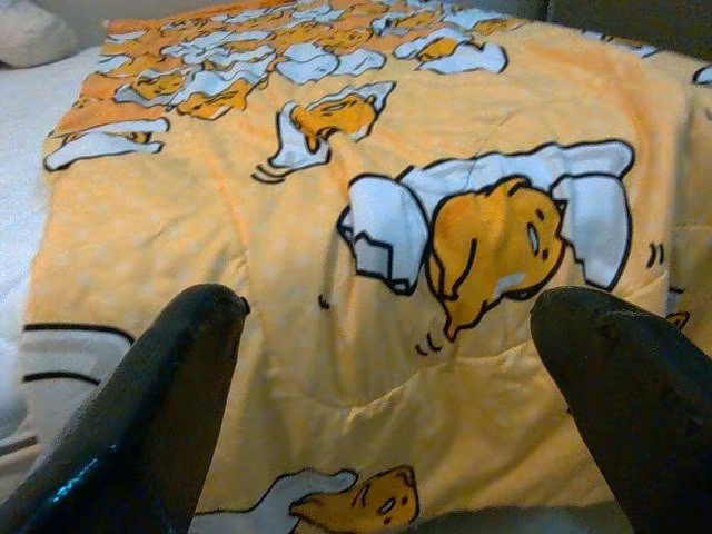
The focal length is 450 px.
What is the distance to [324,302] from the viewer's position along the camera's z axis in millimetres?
374

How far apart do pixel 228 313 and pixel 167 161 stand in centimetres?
43.2

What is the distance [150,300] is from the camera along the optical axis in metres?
0.356

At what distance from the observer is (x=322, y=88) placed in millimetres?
614

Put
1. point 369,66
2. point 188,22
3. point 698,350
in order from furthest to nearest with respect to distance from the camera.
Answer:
point 188,22, point 369,66, point 698,350

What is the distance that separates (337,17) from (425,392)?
2.909 feet

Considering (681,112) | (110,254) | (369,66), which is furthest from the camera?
(369,66)

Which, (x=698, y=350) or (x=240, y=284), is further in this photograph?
(x=240, y=284)

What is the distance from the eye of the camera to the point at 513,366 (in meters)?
0.407

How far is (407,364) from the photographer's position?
1.331 ft

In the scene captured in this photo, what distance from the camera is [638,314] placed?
0.076 meters

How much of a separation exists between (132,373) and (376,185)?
35.2cm

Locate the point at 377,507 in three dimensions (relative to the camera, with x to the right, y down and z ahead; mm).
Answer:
(24, 246, 458)

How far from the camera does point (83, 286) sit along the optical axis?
0.354m

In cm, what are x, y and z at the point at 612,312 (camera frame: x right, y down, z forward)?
(4.5, 0.8, 7.8)

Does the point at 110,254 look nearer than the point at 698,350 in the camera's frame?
No

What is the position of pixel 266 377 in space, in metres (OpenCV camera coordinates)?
(-0.072, 0.091, 0.369)

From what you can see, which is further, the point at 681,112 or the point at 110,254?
the point at 681,112

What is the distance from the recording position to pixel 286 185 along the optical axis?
420 mm

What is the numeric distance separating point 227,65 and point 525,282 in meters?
0.665

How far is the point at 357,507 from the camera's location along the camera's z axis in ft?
1.478

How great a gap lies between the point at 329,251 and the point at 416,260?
0.246 feet

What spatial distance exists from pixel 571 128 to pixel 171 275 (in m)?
0.404
